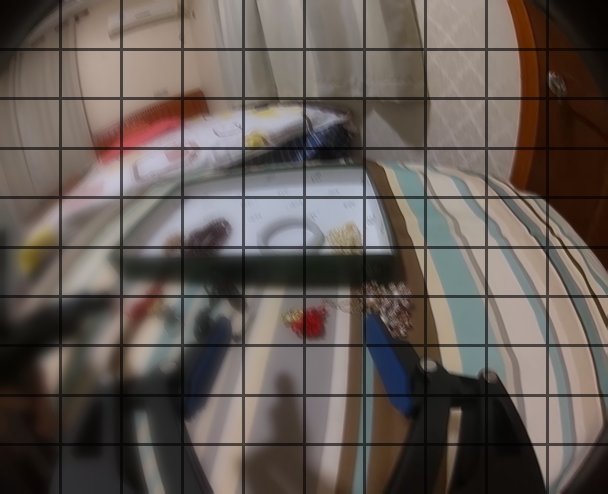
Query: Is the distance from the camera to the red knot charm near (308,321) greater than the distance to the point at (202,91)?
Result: No
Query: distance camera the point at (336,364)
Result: 146 mm
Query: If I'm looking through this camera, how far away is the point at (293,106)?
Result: 1002 mm
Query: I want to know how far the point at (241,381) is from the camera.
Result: 144 mm
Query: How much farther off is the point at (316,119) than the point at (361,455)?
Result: 739 mm
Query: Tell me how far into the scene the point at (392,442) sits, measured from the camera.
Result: 97 mm
